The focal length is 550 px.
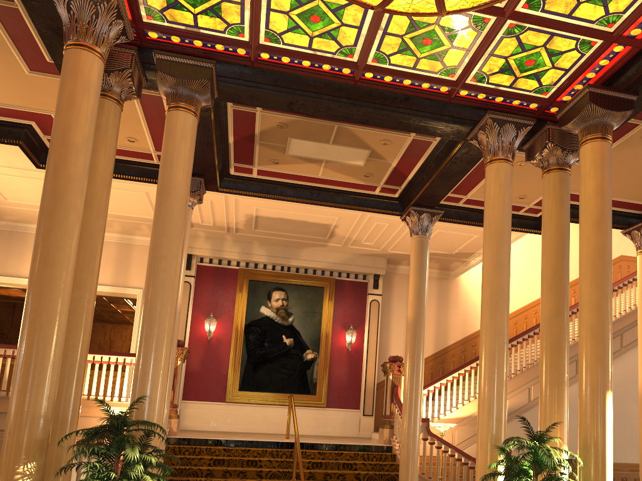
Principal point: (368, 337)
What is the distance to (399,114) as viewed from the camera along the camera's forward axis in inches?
276

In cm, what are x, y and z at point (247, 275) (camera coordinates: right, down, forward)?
(-304, -160, 1410)

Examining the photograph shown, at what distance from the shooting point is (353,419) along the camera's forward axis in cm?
1425

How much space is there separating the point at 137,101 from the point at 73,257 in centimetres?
359

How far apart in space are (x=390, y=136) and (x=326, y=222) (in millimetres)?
4225

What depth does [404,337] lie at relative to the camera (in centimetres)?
1512

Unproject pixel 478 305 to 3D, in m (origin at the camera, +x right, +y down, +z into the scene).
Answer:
(3.28, -0.93, 15.74)

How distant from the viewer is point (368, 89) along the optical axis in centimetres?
686

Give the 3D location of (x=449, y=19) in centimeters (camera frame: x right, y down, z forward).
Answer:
(84, -333, 569)

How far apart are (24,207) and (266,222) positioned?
5402mm

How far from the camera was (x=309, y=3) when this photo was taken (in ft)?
18.3

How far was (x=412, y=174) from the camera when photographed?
30.5ft

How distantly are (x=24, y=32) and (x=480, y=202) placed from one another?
747 cm

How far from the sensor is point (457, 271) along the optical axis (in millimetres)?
15456

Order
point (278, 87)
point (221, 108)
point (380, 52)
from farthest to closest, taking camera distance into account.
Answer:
1. point (221, 108)
2. point (278, 87)
3. point (380, 52)

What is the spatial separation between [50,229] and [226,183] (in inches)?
206

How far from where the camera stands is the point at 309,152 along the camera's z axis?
28.7 feet

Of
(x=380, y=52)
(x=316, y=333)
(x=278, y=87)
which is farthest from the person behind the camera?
(x=316, y=333)

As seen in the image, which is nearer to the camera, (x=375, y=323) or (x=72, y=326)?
(x=72, y=326)

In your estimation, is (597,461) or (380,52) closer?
(597,461)

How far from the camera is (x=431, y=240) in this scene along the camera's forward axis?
1309 centimetres

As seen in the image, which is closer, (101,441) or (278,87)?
(278,87)

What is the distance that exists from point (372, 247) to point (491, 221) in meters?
7.13
